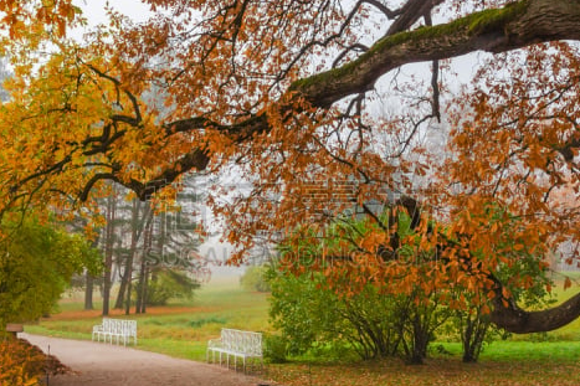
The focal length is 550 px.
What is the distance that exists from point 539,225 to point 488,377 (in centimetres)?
826

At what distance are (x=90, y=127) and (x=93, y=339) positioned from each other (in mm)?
17886

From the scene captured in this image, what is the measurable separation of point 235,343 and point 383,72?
10.6 meters

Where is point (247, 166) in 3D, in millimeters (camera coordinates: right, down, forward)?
(-698, -418, 9160)

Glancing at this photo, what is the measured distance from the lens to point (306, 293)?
564 inches

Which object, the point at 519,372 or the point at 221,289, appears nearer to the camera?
the point at 519,372

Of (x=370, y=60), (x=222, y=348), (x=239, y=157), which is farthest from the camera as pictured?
(x=222, y=348)

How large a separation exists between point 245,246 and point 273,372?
25.1 feet

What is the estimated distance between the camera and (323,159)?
704cm

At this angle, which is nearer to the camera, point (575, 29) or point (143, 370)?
point (575, 29)

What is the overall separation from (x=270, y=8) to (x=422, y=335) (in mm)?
9054

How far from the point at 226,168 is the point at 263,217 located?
8.16ft

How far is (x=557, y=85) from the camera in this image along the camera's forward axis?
8372 mm

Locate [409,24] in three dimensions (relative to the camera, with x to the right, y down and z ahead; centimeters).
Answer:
(172, -242, 809)

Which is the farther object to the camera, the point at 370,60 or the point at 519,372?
the point at 519,372

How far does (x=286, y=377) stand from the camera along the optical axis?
12.7m

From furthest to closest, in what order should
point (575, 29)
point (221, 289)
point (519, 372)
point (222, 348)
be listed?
1. point (221, 289)
2. point (222, 348)
3. point (519, 372)
4. point (575, 29)

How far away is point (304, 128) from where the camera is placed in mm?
6438

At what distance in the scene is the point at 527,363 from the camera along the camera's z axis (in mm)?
14211

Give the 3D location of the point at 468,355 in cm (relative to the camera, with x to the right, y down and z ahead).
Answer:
(473, 431, 1432)

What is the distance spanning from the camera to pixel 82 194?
7844 mm

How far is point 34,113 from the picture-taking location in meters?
7.80

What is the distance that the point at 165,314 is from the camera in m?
31.3
